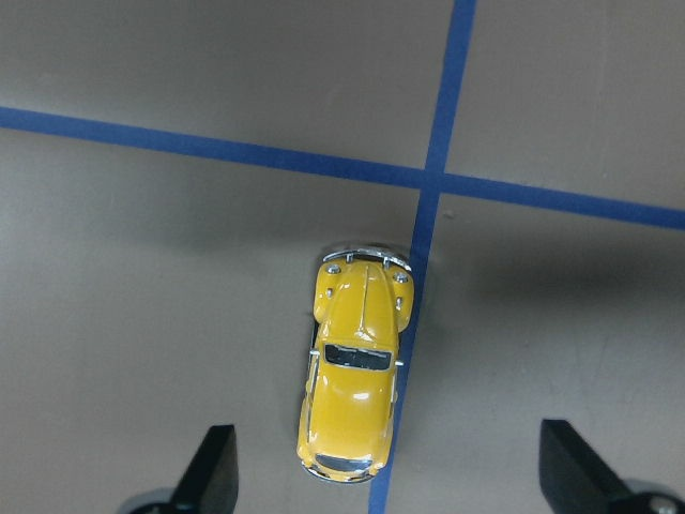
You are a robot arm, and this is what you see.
Q: Am I right that the yellow beetle car is wider than 20 mm? Reply YES or NO.
A: YES
Q: Compute the depth of the yellow beetle car in camera coordinates. Measure in millimeters. No need to be exact.
A: 230 mm
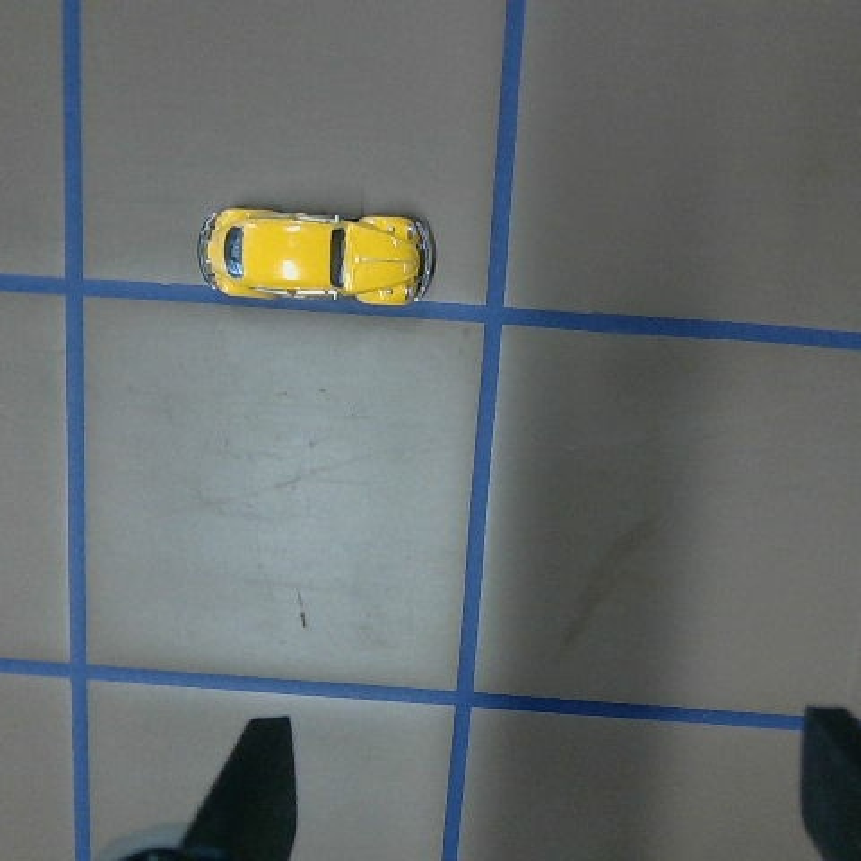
Q: Compute the depth of the yellow beetle car in camera coordinates. Measure in millimeters. No need to be exact.
A: 431 mm
